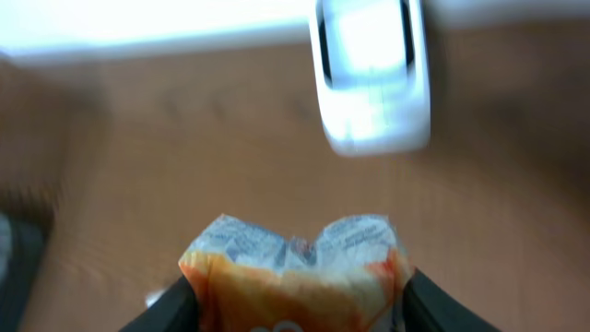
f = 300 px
| Euclidean distance to the packet seen at x=275, y=285 from fingertips | 3.0 cm |
